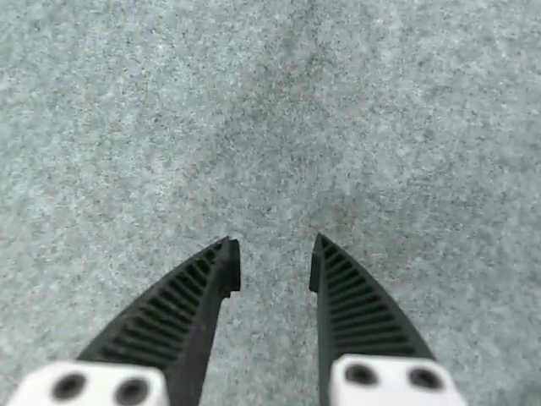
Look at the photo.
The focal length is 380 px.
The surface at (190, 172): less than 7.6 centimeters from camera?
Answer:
No
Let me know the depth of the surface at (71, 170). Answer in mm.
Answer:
That's 175 millimeters.
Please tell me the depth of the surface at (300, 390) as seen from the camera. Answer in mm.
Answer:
Somewhere near 155 millimeters.
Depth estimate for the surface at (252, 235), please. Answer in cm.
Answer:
About 16.3 centimeters from the camera.
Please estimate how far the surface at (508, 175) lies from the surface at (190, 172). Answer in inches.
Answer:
It comes to 5.2 inches.
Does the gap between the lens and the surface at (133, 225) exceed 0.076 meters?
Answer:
Yes
